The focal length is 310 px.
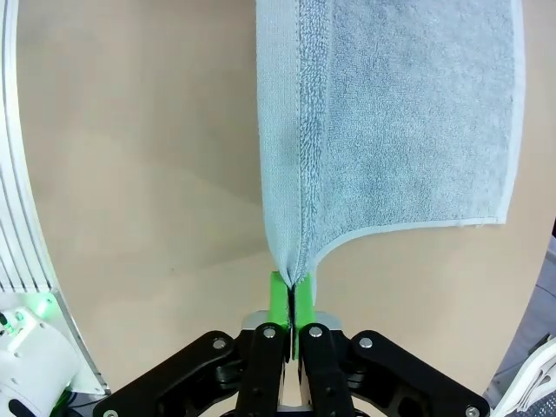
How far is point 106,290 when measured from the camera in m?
0.255

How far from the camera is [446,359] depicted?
0.364 metres

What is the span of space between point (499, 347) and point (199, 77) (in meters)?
0.551

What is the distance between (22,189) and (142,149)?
28.1cm

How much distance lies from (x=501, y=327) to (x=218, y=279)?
418 millimetres

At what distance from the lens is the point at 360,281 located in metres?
0.288

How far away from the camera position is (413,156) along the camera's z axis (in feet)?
0.824

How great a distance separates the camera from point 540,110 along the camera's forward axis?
0.836 feet

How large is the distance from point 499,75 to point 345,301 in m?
0.277

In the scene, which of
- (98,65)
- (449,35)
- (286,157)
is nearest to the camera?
(286,157)

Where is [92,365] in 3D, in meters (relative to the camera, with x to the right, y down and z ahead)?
(-0.335, 0.267, 0.448)

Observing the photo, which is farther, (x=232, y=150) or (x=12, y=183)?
(x=12, y=183)

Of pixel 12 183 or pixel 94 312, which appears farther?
pixel 12 183

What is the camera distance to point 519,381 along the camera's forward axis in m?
0.480

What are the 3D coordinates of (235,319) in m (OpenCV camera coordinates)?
(-0.041, 0.097, 0.284)

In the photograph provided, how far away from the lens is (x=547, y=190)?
11.62 inches

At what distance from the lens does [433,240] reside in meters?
0.286

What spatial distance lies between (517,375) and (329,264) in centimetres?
61.0

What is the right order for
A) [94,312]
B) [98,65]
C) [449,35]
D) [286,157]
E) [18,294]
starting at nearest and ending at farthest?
[286,157], [98,65], [449,35], [94,312], [18,294]

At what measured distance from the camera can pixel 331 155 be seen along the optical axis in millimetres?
241

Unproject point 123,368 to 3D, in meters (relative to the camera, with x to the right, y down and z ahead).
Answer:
(-0.173, 0.169, 0.290)

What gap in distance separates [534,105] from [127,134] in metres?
0.406

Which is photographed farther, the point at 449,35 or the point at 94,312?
the point at 94,312
